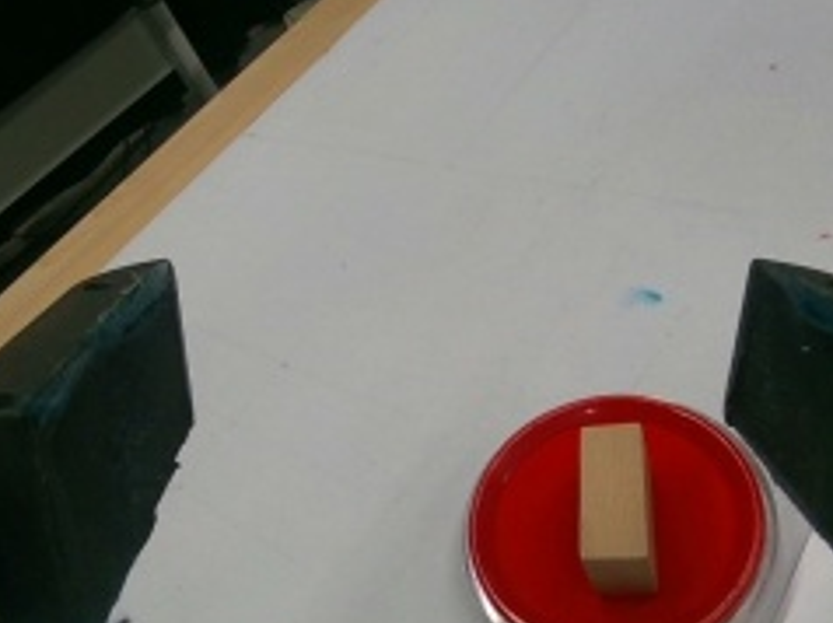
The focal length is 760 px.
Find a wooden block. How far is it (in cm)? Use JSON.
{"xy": [617, 551], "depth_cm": 16.7}
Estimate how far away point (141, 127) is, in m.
1.75
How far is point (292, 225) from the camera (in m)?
0.36
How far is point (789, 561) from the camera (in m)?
0.19
